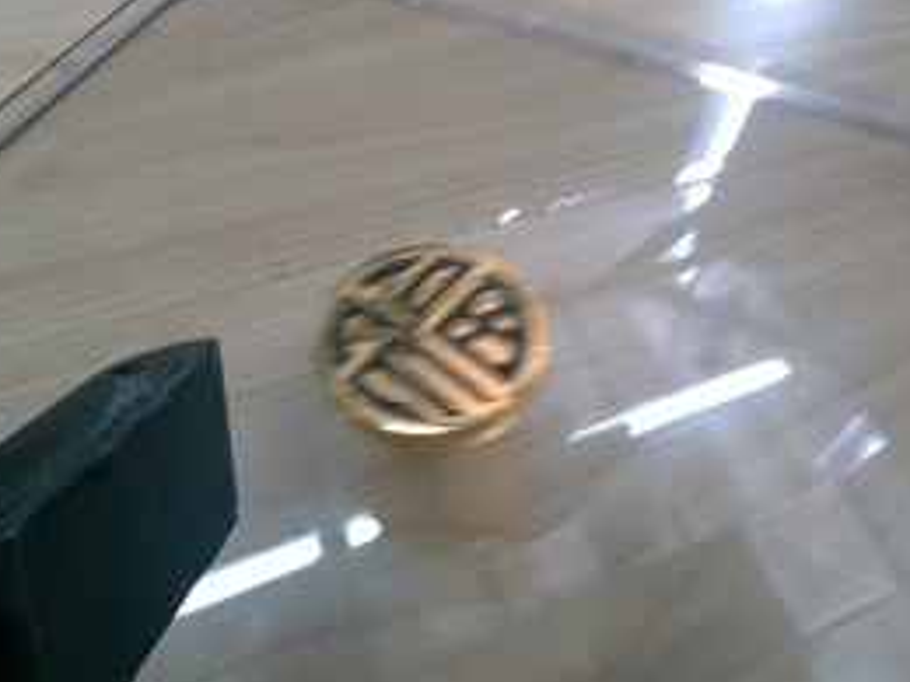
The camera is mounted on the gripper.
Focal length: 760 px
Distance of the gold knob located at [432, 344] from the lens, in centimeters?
About 10.8 centimeters.
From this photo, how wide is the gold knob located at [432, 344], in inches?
Somewhere near 1.3 inches.
